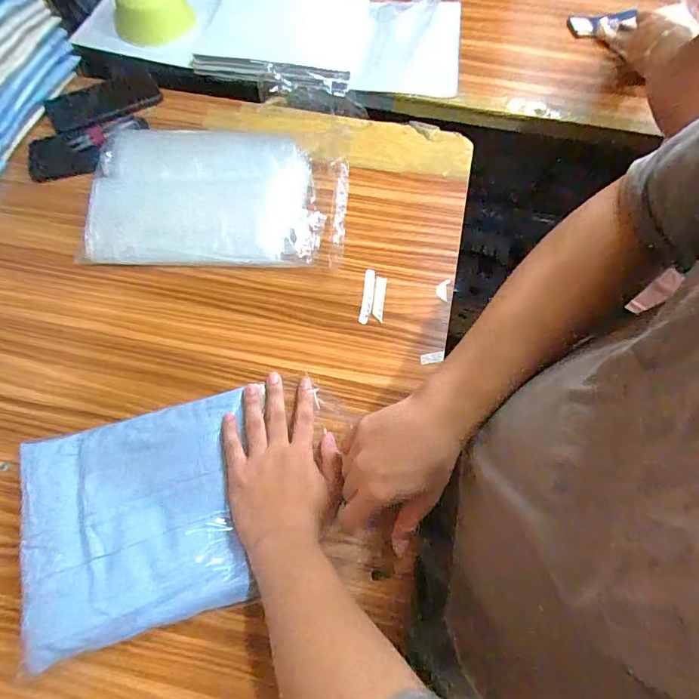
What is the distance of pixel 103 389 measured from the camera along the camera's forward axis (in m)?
0.517

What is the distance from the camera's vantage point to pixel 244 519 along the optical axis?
41.2 cm

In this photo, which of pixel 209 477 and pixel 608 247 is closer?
pixel 608 247

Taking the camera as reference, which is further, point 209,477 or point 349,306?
point 349,306

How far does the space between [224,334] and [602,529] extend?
0.434 m

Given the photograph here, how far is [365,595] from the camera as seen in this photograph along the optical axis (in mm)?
433

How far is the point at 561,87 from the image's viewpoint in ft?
2.390

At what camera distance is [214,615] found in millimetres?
426

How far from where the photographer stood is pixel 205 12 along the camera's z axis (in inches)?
32.78

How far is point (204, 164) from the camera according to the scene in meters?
0.584

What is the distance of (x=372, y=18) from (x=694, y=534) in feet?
3.190

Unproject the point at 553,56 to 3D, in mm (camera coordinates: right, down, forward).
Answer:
(343, -493, 759)

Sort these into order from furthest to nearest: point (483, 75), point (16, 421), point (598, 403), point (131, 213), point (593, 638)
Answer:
point (483, 75) > point (131, 213) > point (16, 421) > point (598, 403) > point (593, 638)

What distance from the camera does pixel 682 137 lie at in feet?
1.046

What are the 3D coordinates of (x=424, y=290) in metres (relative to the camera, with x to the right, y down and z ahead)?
(0.095, -0.074, 0.571)

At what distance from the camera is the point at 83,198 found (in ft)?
2.034

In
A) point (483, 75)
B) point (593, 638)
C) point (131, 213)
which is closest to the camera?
point (593, 638)

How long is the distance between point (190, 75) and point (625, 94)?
0.694m

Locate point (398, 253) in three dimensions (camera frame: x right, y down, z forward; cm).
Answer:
(6.5, -12.8, 59.8)

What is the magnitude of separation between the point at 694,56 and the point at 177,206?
0.593 meters

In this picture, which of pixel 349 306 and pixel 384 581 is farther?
pixel 349 306

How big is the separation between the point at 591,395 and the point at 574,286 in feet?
0.355

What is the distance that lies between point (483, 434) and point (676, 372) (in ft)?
0.582
